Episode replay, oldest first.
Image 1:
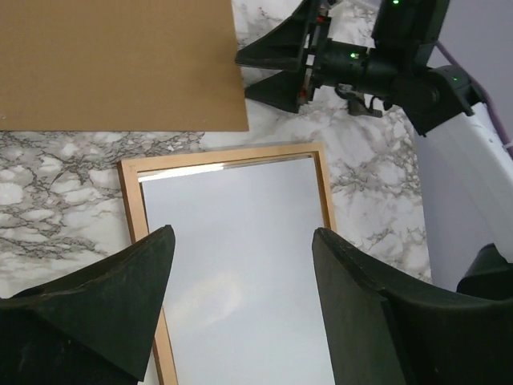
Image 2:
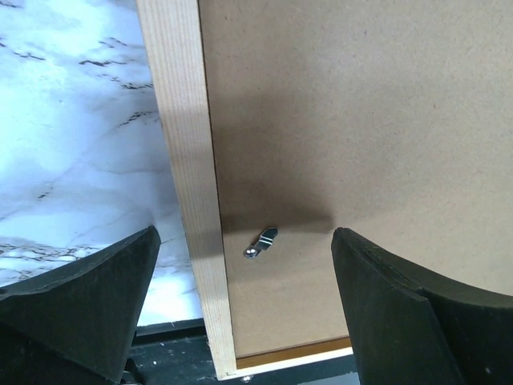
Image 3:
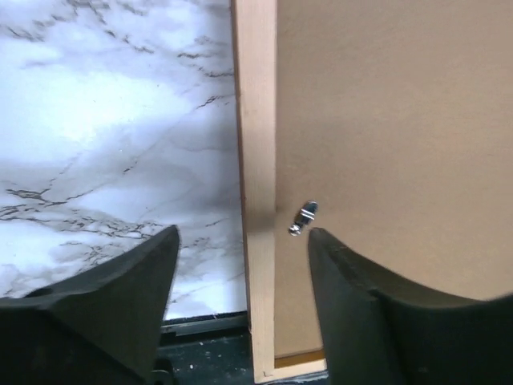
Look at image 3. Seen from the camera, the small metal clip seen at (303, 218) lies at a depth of 17.5 cm.
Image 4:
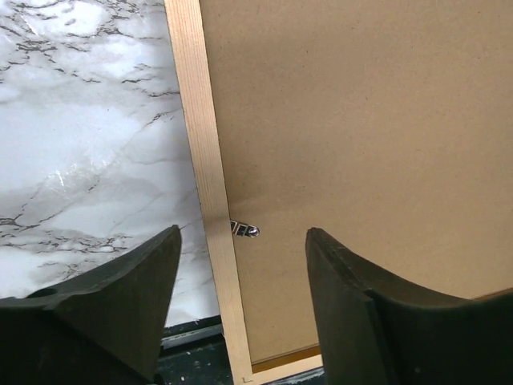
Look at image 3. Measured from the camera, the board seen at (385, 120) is 16.2 cm away.
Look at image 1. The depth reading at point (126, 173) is 34.3 cm.
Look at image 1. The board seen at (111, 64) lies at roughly 35.7 cm from the camera.
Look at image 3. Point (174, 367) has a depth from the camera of 23.9 cm.
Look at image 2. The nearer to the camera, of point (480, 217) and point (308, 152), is point (308, 152).
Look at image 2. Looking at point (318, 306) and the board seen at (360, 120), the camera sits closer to the board seen at (360, 120).
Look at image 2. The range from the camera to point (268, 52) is 10.0 cm.
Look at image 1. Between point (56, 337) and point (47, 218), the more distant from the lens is point (47, 218).
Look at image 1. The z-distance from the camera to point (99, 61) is 34.9 cm.
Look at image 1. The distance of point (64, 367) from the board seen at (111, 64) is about 36.9 cm.
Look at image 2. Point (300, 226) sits 15.4 cm from the camera.
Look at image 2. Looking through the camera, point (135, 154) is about 12.2 cm away.
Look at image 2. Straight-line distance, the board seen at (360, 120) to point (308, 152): 2.3 cm.
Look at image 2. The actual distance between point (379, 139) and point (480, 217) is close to 9.6 cm.
